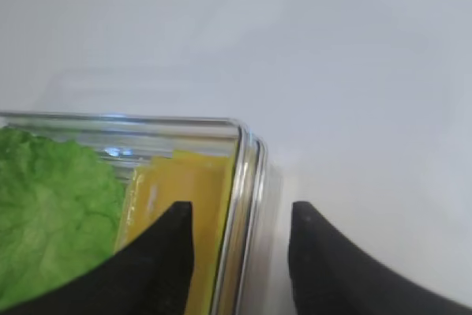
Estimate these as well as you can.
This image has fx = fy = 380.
What's the forward offset of the lettuce @ column 54, row 197 from the fingertips along the tool axis? Roughly is fine. -> 0.12 meters
How far is the lettuce @ column 54, row 197 laterally from where the fingertips are? Roughly is fine. -> left by 0.12 meters
